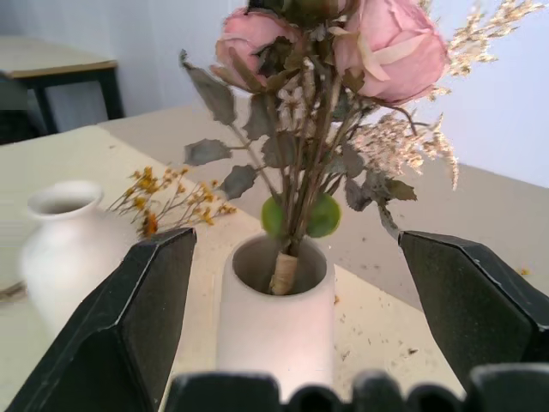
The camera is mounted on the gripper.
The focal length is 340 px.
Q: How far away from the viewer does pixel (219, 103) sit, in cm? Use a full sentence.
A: From where the picture was taken, pixel (219, 103) is about 18.1 centimetres away.
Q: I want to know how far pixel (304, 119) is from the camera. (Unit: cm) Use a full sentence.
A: Pixel (304, 119) has a depth from the camera of 16.2 centimetres.
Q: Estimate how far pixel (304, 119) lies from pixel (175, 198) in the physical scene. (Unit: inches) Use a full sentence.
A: The direct distance between pixel (175, 198) and pixel (304, 119) works out to 14.4 inches.
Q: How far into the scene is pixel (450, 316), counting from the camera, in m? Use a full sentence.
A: The distance between the lens and pixel (450, 316) is 0.079 metres.
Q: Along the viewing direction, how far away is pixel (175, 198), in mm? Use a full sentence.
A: Pixel (175, 198) is at a depth of 491 millimetres.
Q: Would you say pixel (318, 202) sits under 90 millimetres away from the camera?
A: no
